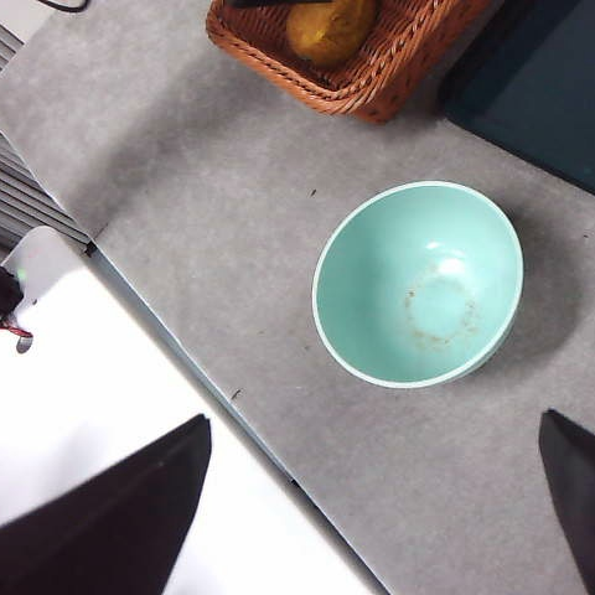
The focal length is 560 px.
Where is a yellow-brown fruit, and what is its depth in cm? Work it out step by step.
Pixel: (330, 27)
Opposite edges: (286, 34), (367, 34)
Size in pixels = 367 - 286 = 81 px
Physical size ≈ 6.2 cm
Depth = focal length × physical size / size in pixels = 560 × 6.2 / 81 = 42.9 cm
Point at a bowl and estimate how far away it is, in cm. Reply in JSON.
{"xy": [415, 285], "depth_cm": 35.9}
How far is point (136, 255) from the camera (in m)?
0.47
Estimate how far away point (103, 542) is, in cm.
8.3
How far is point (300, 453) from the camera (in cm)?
35.3
